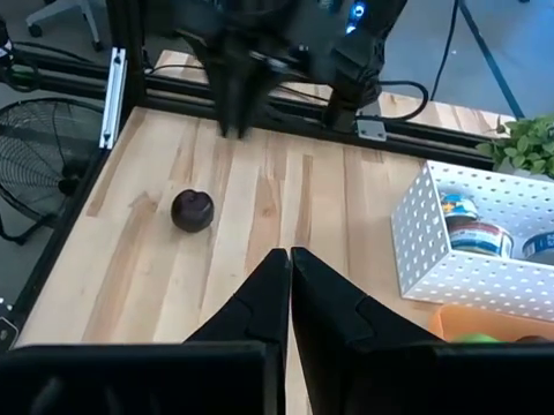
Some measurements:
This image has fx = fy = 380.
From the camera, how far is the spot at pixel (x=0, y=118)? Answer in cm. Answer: about 102.1 centimetres
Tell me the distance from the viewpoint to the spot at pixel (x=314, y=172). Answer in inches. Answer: about 24.6 inches
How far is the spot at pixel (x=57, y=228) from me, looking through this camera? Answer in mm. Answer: about 477 millimetres
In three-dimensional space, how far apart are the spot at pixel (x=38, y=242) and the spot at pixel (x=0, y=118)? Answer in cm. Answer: about 50.9 centimetres
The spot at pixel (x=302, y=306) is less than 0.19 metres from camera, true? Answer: yes
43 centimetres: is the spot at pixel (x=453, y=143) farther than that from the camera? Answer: yes
